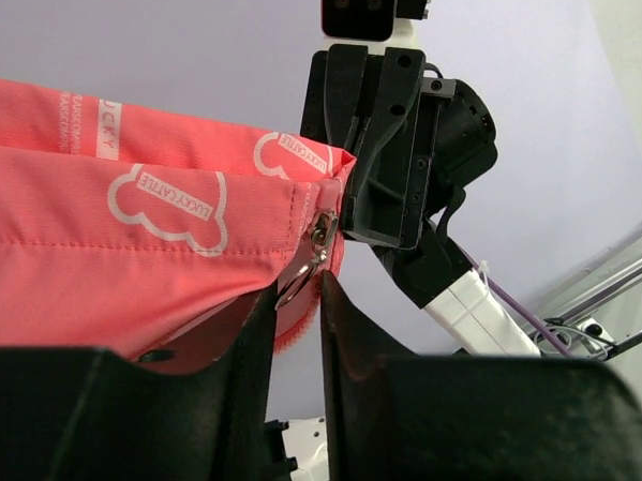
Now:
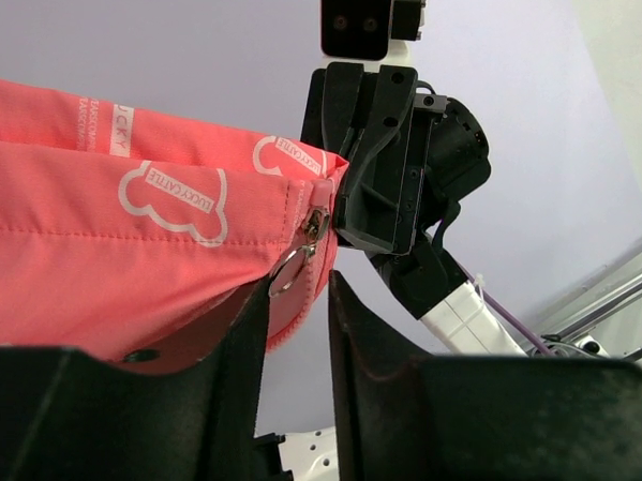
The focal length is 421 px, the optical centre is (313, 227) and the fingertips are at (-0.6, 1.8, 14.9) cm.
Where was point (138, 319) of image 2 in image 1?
[132, 333]
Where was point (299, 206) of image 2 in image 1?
[305, 210]
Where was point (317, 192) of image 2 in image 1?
[324, 194]
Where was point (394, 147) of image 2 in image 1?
[401, 135]
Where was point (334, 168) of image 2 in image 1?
[341, 165]
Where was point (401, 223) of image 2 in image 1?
[407, 216]
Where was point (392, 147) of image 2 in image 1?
[399, 135]
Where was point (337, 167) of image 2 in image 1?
[343, 164]
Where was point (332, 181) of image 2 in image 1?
[340, 181]
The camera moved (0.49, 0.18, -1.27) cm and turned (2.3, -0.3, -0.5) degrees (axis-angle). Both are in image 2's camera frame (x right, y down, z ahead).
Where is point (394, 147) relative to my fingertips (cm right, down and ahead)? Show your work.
Match in image 1: (401, 135)
Lens distortion: small
Without the rotation = (401, 135) rotated by (-2.3, 0.3, 0.5) degrees = (403, 153)
Disparity in x = 403 − 394 = 9 px, too small to triangulate
Depth by eye ≈ 22.7 cm
Right of the camera = (x − centre x) × depth ÷ focal length = (394 − 313) × 22.7 ÷ 421 = 4.4 cm
Down from the camera = (y − centre y) × depth ÷ focal length = (147 − 227) × 22.7 ÷ 421 = -4.3 cm
From the fingertips = (right, down, depth) − fingertips = (4.4, -4.3, 22.7) − (-0.6, 1.8, 14.9) = (5.0, -6.1, 7.8) cm
Between the fingers? no
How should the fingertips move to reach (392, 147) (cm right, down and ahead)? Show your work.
Match in image 1: (399, 135)
Lens distortion: small
Without the rotation = (399, 135) rotated by (-2.3, 0.3, 0.5) degrees = (401, 153)
Disparity in x = 401 − 392 = 9 px, too small to triangulate
Depth by eye ≈ 22.7 cm
Right of the camera = (x − centre x) × depth ÷ focal length = (392 − 313) × 22.7 ÷ 421 = 4.3 cm
Down from the camera = (y − centre y) × depth ÷ focal length = (147 − 227) × 22.7 ÷ 421 = -4.3 cm
From the fingertips = (right, down, depth) − fingertips = (4.3, -4.3, 22.7) − (-0.6, 1.8, 14.9) = (4.9, -6.1, 7.8) cm
Between the fingers? no
